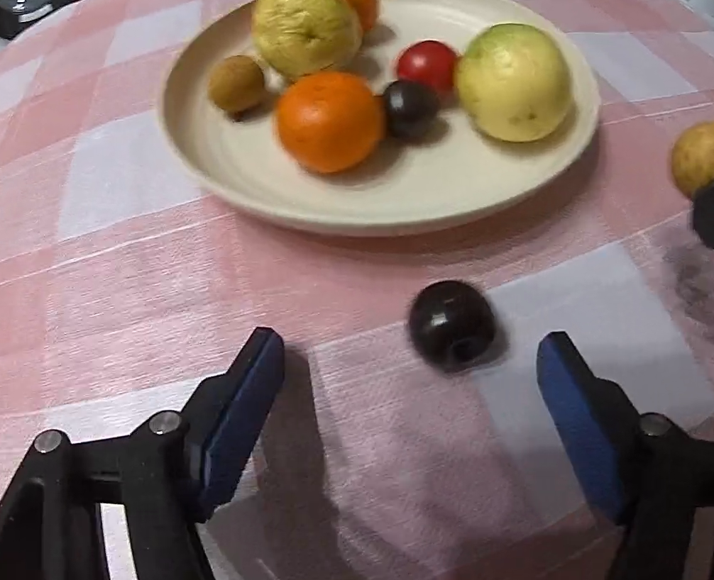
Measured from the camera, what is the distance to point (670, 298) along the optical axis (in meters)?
0.131

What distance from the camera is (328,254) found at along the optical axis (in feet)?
0.490

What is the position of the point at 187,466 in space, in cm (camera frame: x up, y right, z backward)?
(-3.4, -3.3, -7.4)

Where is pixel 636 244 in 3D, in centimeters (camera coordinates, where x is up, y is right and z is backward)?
(1.4, 10.7, -14.3)

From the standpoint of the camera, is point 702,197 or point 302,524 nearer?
point 702,197

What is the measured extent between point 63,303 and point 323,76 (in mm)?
134

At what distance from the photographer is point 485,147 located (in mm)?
166

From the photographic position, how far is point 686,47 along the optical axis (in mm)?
223

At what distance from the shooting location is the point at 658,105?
0.186 meters

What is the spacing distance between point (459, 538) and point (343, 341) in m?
0.068

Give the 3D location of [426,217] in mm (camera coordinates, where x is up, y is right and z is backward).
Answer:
(20, 20, -121)

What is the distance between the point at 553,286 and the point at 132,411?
0.144 m

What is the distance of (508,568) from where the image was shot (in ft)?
0.316

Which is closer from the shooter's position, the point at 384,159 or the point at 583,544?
the point at 583,544

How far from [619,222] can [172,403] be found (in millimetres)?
173

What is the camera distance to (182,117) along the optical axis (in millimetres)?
165

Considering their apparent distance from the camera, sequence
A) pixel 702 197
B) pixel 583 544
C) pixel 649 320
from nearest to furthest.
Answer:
pixel 702 197
pixel 583 544
pixel 649 320

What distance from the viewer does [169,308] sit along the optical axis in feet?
0.463

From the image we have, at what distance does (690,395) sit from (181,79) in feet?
0.795

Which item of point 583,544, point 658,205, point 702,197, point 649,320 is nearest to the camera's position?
point 702,197

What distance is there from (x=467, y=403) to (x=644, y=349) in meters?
0.064

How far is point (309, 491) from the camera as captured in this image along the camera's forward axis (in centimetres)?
11.2

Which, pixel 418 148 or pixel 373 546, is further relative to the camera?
pixel 418 148
